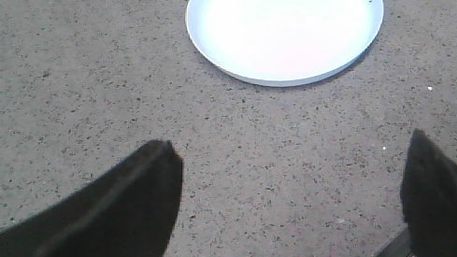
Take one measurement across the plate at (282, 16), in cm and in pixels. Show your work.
True size ≈ 18.2 cm
Opposite edges: (186, 16), (382, 16)
Size in pixels = 382 - 186 = 196 px
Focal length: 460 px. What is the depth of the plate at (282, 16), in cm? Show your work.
Distance from the camera = focal length · true size / size in pixels = 460 · 18.2 / 196 = 42.7 cm
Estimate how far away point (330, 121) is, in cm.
36.5
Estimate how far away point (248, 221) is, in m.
0.316
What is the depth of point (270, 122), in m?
0.367
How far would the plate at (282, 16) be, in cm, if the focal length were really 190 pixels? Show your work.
Distance from the camera = focal length · true size / size in pixels = 190 · 18.2 / 196 = 17.6 cm
